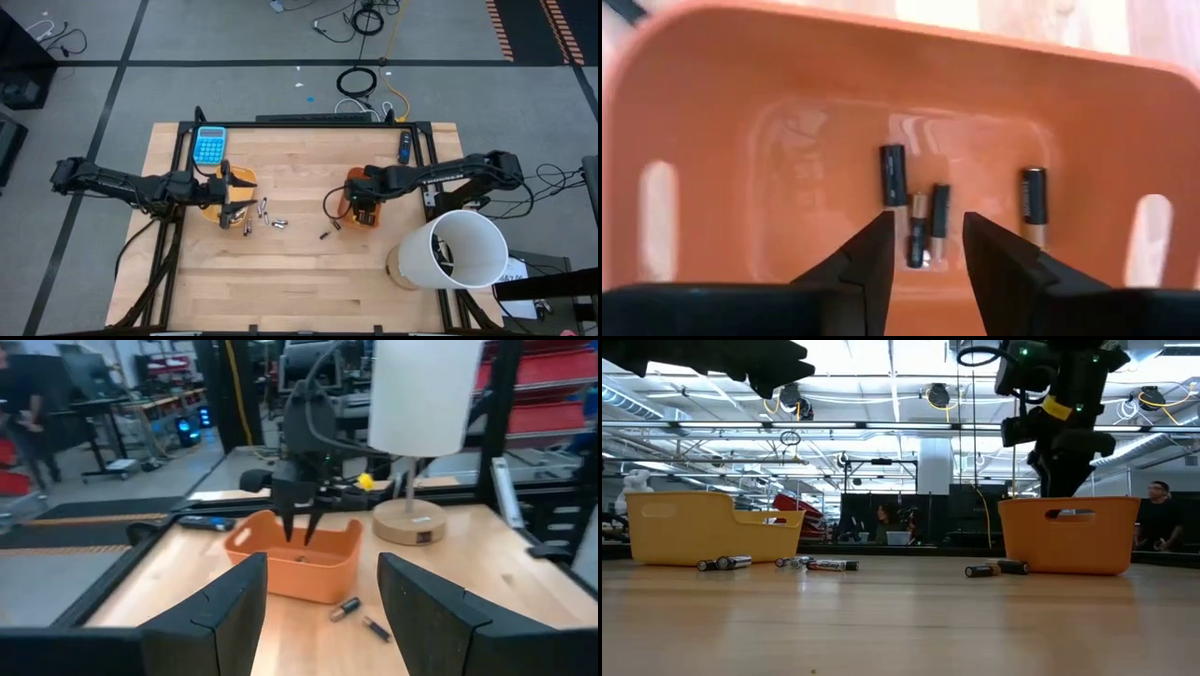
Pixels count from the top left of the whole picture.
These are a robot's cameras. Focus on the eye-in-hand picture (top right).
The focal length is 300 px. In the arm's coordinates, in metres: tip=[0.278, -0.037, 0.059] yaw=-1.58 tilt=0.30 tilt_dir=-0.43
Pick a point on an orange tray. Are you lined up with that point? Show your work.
Orange tray: at (713, 140)
Going straight down, the gripper lands at: (908, 192)
Offset right in the picture ≈ -0.092 m
Offset up in the picture ≈ 0.029 m
Picture right, in the arm's axes = (cos(yaw), sin(yaw)) = (cos(-1.58), sin(-1.58)) = (-0.009, -1.000)
Picture up, in the arm's axes = (-sin(yaw), cos(yaw)) = (1.000, -0.009)
Move = offset right × picture right + offset up × picture up = -0.092 × (-0.009, -1.000) + 0.029 × (1.000, -0.009) = (0.030, 0.092) m
Target = tip + move = (0.278, -0.037) + (0.030, 0.092) = (0.308, 0.055) m
Length of the move = √(0.030² + 0.092²) = 0.097 m
Lined up (within 0.02 m)? 0.097 ≥ 0.02, so no
